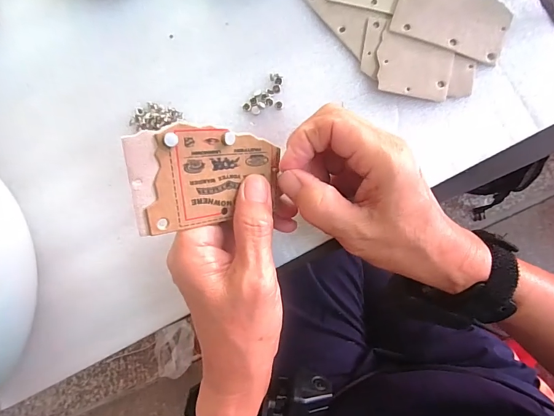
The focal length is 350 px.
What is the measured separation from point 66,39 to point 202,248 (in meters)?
0.251

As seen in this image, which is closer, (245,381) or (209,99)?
(245,381)

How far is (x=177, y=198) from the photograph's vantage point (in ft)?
0.640

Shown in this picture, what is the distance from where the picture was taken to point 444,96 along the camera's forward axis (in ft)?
0.846

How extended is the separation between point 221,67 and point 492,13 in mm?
212

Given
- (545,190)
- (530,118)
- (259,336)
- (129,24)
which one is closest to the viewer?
(259,336)

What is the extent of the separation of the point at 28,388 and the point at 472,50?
43.2cm

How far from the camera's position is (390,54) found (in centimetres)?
26.6

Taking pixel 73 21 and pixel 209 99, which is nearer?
pixel 209 99

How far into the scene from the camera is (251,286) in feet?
0.615

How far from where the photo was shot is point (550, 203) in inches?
36.15

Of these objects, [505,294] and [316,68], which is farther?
[316,68]

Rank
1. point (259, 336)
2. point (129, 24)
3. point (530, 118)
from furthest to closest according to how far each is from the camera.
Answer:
point (129, 24), point (530, 118), point (259, 336)

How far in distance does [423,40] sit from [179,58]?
7.67 inches

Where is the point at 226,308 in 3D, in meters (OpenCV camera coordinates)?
(-0.027, 0.056, 0.189)

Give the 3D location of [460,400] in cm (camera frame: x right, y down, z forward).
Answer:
(17.1, 18.0, 29.3)

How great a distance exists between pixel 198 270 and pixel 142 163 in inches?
2.42

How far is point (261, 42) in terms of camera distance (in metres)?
0.297

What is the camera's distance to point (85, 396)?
1066 mm

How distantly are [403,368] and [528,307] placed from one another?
0.219 m

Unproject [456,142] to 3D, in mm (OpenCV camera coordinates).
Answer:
(137, -49, 258)

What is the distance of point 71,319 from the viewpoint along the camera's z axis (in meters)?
0.287

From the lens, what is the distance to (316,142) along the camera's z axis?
0.204 meters
